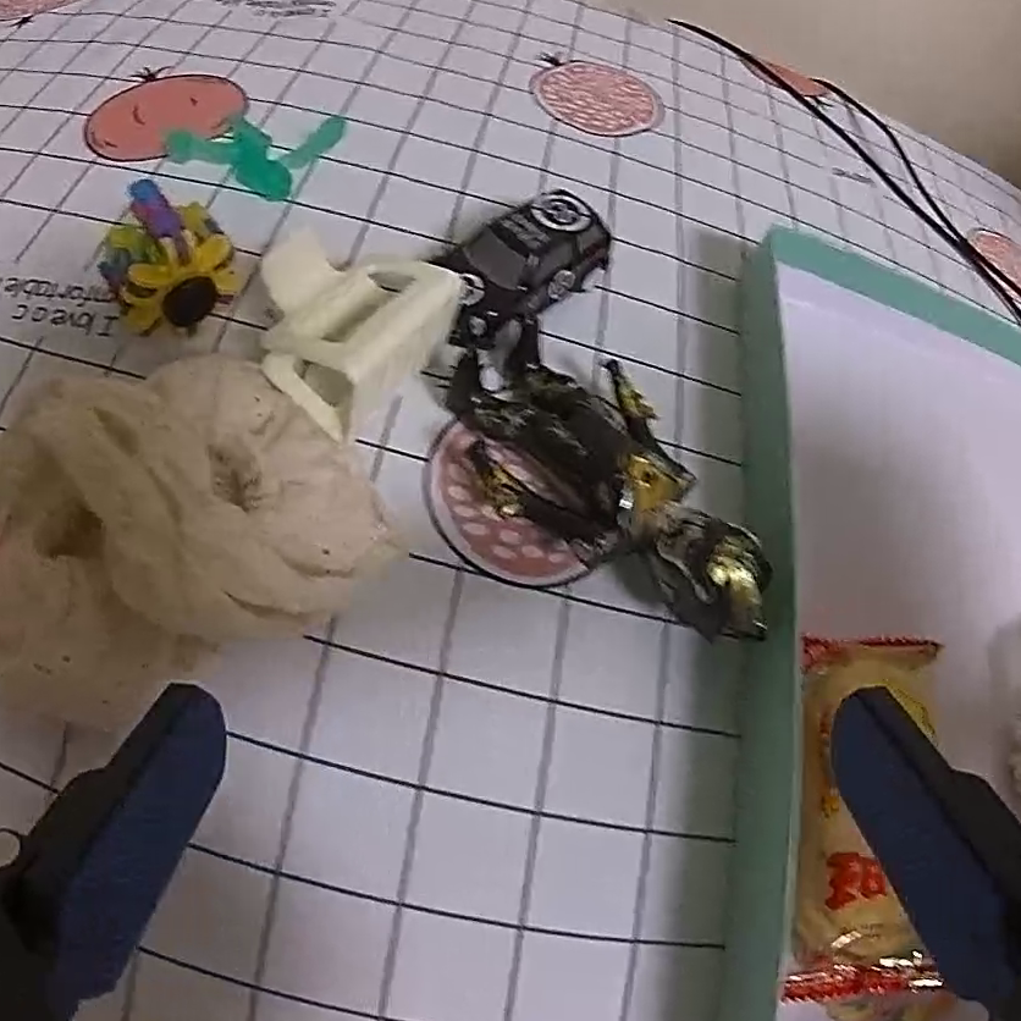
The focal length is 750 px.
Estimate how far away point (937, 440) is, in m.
0.264
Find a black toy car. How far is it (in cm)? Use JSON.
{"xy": [529, 258], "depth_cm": 22.2}
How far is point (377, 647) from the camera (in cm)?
18.2
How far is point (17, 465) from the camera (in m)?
0.155
